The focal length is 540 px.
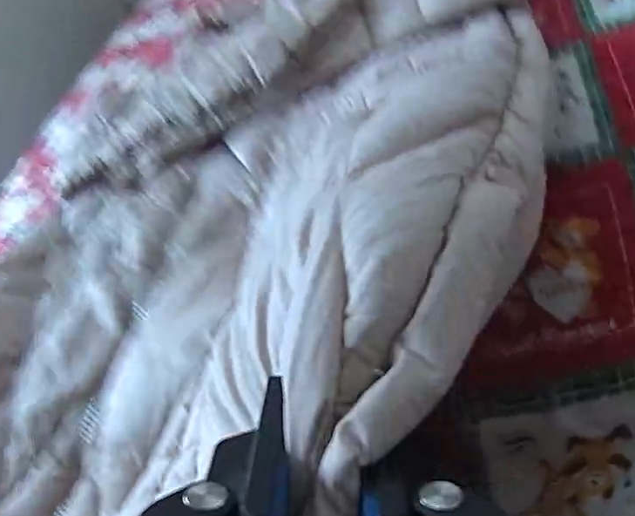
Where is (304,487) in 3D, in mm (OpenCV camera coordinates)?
(-2, 42, 92)

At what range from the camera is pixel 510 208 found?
5.04 inches

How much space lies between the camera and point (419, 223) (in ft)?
0.412

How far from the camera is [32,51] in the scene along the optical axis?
1.925 meters

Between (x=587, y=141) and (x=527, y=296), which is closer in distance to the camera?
(x=527, y=296)

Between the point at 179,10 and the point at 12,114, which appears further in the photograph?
the point at 12,114

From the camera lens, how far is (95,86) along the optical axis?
3.412ft

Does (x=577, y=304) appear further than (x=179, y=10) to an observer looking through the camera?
No

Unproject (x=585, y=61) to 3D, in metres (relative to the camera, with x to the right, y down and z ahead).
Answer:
(0.141, -0.103, 0.242)

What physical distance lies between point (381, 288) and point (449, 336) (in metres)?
0.018

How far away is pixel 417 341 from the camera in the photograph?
10.8cm

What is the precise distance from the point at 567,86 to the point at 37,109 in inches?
85.60

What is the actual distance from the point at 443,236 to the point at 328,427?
0.054 meters

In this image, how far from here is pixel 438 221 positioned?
126mm

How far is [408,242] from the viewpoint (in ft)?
0.401

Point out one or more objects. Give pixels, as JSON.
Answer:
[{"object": "coat", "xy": [294, 204]}]

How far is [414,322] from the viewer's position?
0.367 ft

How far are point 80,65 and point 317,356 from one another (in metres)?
2.454
